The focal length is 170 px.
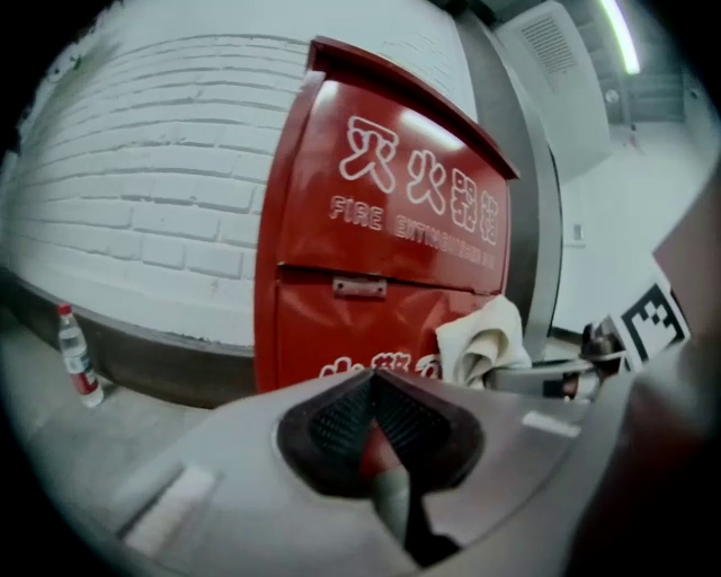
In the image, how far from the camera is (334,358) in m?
0.134

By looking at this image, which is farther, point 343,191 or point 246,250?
point 246,250

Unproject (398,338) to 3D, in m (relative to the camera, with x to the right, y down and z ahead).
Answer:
(0.031, 0.050, 0.157)

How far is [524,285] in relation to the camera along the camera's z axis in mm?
346

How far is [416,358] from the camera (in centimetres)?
17.0

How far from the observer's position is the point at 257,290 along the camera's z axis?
10.6 centimetres

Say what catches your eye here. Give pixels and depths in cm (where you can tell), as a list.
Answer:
- white painted brick wall (147,193)
- small metal latch (357,289): 13.3 cm
- clear plastic bottle (78,355)

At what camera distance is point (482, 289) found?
20.7 cm

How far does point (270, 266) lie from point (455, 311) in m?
0.194

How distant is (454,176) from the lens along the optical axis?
0.159m

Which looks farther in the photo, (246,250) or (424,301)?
(246,250)

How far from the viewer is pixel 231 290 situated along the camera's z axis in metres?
0.283

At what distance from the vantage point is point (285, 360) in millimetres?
119

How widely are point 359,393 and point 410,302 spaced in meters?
0.096

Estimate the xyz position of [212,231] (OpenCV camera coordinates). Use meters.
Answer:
(-0.295, -0.106, 0.252)

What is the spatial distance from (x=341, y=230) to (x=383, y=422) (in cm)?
13.2

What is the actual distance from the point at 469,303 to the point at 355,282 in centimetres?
15.7

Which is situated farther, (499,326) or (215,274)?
(215,274)
